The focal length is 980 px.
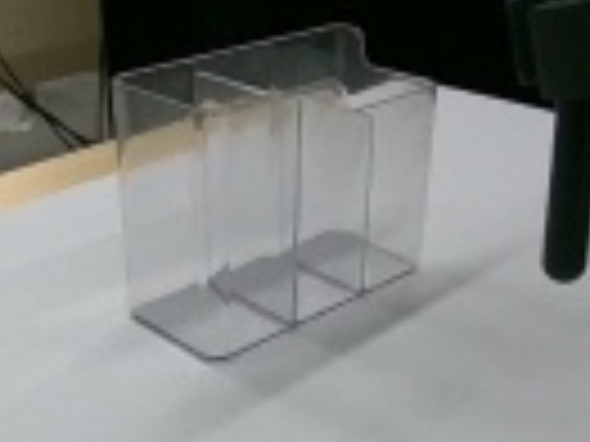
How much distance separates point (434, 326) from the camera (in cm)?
40.5

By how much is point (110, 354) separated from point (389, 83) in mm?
165

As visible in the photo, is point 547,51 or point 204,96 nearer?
point 547,51

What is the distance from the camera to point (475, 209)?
20.35 inches

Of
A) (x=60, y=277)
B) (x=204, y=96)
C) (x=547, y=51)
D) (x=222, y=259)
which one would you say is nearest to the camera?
(x=547, y=51)

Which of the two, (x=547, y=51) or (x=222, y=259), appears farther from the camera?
(x=222, y=259)

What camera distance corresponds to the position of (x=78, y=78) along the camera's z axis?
1.752 meters

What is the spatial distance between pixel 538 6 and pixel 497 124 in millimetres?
406

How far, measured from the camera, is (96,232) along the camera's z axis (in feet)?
1.594

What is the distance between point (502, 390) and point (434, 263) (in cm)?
10.7

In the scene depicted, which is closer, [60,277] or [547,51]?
[547,51]

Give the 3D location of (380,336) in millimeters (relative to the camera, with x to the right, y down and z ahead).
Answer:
(34, 47, 398)

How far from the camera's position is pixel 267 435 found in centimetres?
33.4

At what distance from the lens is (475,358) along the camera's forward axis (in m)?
0.383

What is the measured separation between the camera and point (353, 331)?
40.0cm

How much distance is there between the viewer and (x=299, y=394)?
35.8cm

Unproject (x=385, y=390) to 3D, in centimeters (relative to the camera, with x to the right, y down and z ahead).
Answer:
(3.3, 6.3, 36.1)

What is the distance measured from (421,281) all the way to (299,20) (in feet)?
2.902

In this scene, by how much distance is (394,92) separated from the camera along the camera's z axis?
1.394 ft

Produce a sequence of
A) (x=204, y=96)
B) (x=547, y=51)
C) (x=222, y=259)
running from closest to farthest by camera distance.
(x=547, y=51)
(x=222, y=259)
(x=204, y=96)

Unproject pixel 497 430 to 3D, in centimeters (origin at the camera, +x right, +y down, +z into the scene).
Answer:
(7.0, 7.3, 33.9)

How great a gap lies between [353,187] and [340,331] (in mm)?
59

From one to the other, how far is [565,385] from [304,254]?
11.0 centimetres
